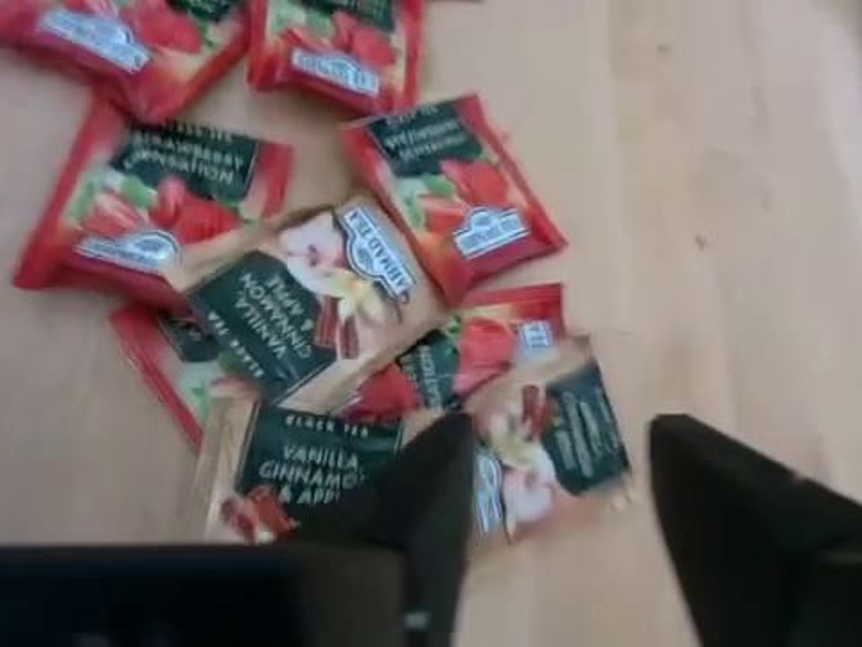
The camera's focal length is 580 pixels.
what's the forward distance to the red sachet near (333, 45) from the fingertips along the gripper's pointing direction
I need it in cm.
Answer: Around 14.8 cm
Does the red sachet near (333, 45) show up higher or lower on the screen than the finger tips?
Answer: Higher
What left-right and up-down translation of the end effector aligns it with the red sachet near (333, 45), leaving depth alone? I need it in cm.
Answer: 7.7 cm left; 7.8 cm up
